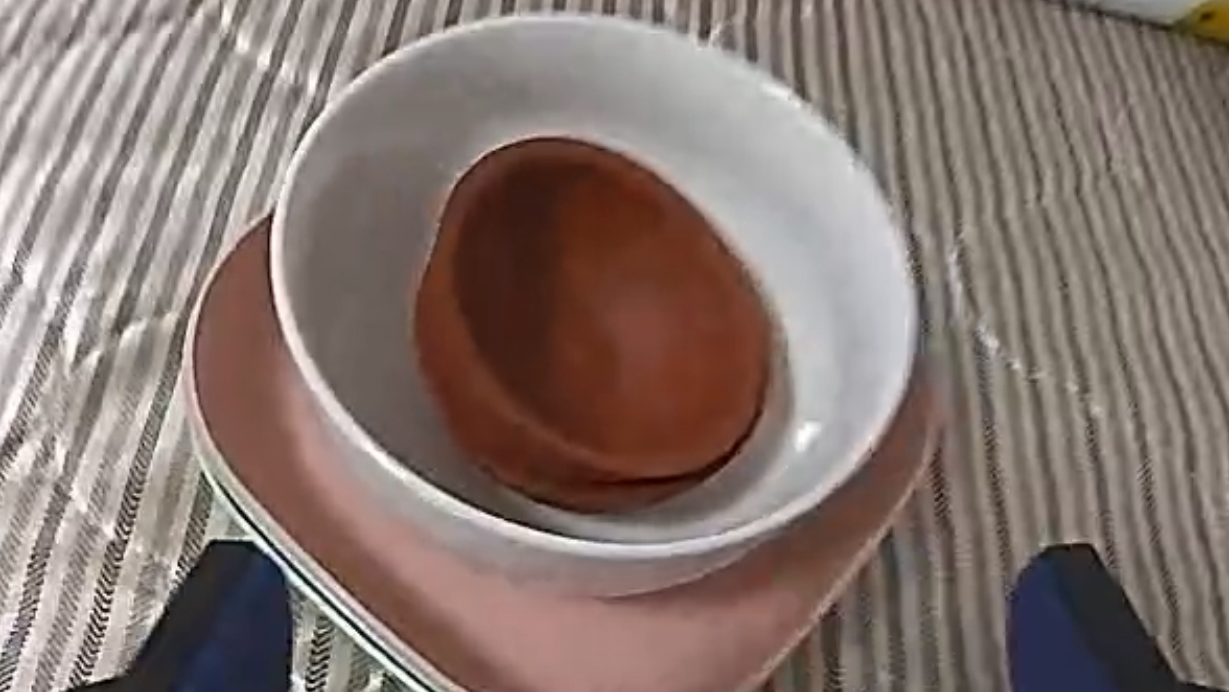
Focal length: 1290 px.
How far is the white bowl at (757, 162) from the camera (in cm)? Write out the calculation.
Physical span ~ 11.9 cm
Opposite edges: (438, 34), (745, 546)
Span in the image = sqrt((745 - 438)**2 + (546 - 34)**2) = 597 px
Distance from the camera = focal length * physical span / span in the image = 1290 * 11.9 / 597 = 25.7 cm
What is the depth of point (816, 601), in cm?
24.0
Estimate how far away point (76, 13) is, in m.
0.353
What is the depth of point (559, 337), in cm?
25.5
